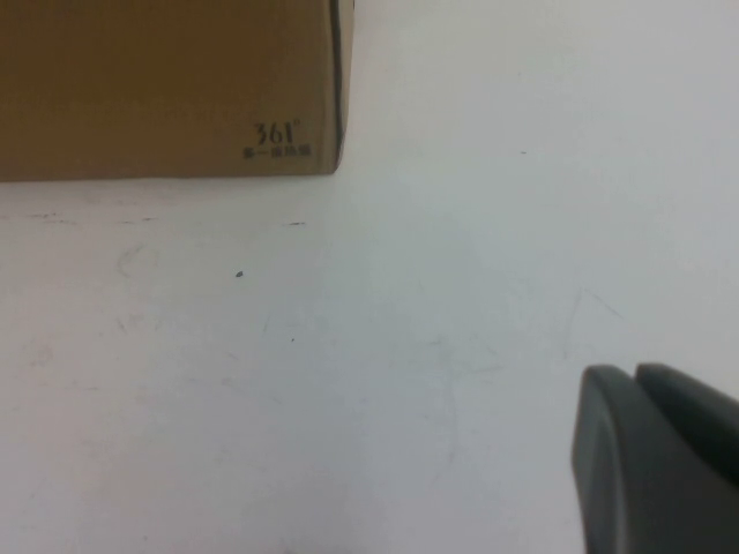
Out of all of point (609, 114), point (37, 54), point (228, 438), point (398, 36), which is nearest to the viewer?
point (228, 438)

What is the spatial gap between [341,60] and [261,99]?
46 mm

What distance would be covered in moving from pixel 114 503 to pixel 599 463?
0.678 ft

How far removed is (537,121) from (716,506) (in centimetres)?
40.8

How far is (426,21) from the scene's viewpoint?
22.66 inches

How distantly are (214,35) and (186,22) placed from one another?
0.045ft

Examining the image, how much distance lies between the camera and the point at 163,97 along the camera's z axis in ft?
1.197

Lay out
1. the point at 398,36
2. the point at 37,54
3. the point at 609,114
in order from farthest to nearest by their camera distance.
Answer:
the point at 398,36
the point at 609,114
the point at 37,54

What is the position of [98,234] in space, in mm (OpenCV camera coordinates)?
(-137, -26, 368)

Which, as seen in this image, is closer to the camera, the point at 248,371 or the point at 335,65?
the point at 248,371

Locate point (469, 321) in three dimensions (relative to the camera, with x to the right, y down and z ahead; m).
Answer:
(0.050, 0.017, 0.314)

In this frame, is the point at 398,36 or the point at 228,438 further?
the point at 398,36

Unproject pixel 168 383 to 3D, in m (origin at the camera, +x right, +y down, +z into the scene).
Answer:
(-0.080, 0.041, 0.290)

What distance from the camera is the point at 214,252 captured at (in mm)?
355

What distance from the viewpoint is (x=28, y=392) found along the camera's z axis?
11.33 inches

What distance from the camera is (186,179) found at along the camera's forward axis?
0.405 metres

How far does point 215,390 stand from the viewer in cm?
28.6

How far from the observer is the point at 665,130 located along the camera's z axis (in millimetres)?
434

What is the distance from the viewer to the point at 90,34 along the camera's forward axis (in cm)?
34.0

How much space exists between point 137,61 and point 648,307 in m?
0.273

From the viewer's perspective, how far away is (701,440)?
0.092 metres

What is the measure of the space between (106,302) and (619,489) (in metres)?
0.294

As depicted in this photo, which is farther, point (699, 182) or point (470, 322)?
point (699, 182)
